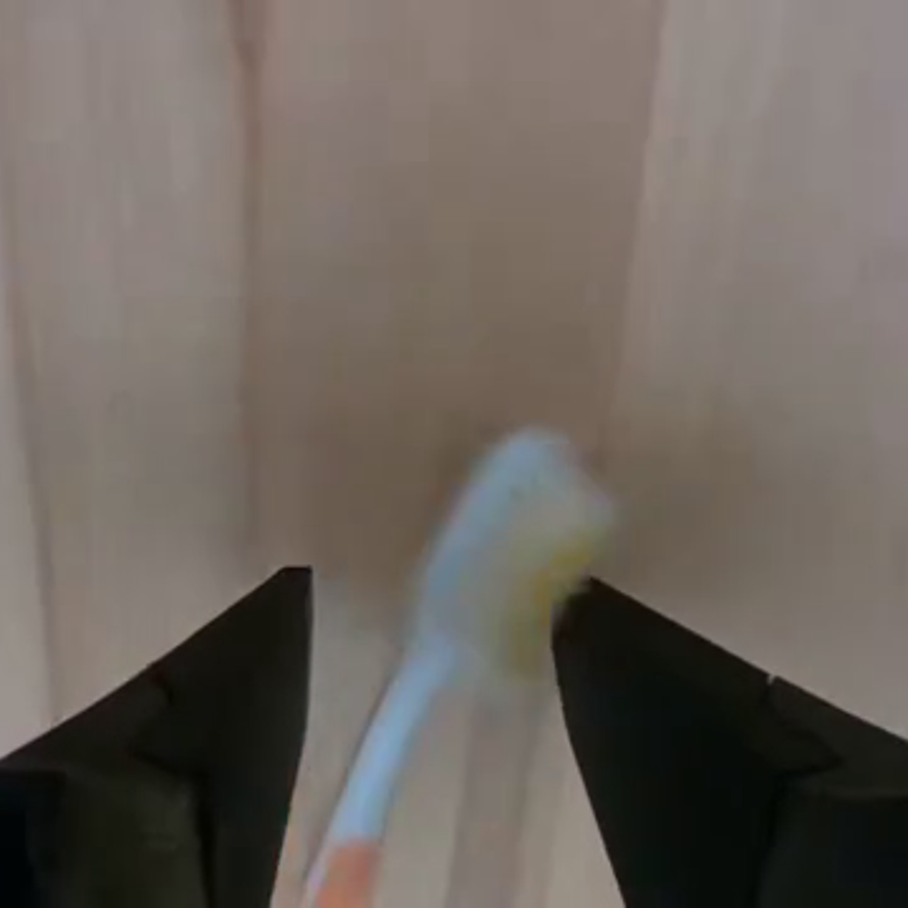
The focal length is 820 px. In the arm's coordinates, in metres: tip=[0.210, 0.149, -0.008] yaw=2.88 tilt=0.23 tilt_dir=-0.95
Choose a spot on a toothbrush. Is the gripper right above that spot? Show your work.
Toothbrush: at (518, 543)
Where the gripper would land: (433, 597)
Error right in the image: about 0.011 m
Error up in the image: about 0.008 m
Image right, in the arm's axes = (cos(yaw), sin(yaw)) = (cos(2.88), sin(2.88)) = (-0.966, 0.259)
Image up, in the arm's axes = (-sin(yaw), cos(yaw)) = (-0.259, -0.966)
Move = error right * image right + error up * image up = 0.011 * (-0.966, 0.259) + 0.008 * (-0.259, -0.966) = (-0.013, -0.005) m
New position = tip + move = (0.210, 0.149) + (-0.013, -0.005) = (0.197, 0.144) m
Distance to move = sqrt((-0.013)^2 + (-0.005)^2) = 0.014 m
Lined up (within 0.02 m)? 0.014 < 0.02, so yes
